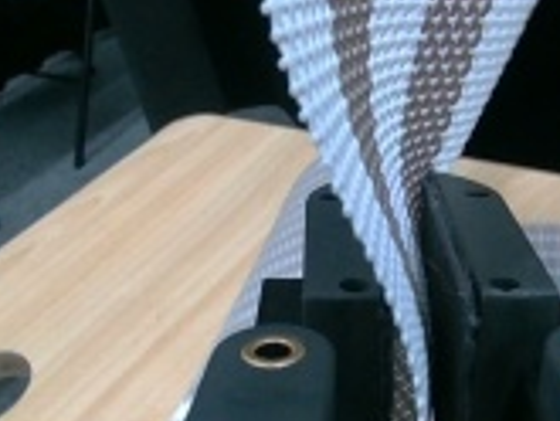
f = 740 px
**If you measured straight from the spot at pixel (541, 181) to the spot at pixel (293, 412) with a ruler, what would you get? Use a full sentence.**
Measured in 3D, the distance from the spot at pixel (541, 181) to the spot at pixel (293, 412) is 35.0cm.

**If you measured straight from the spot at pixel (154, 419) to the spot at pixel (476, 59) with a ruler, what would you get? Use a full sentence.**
Measured in 3D, the distance from the spot at pixel (154, 419) to the spot at pixel (476, 59) is 23.3cm.

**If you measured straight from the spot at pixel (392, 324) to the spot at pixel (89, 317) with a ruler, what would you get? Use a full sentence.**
Measured in 3D, the distance from the spot at pixel (392, 324) to the spot at pixel (89, 317) is 30.5cm.

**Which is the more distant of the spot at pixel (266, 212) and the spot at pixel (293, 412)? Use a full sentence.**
Of the spot at pixel (266, 212) and the spot at pixel (293, 412), the more distant from the viewpoint is the spot at pixel (266, 212).

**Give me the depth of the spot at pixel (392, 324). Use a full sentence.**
From the lens, the spot at pixel (392, 324) is about 8.7cm away.

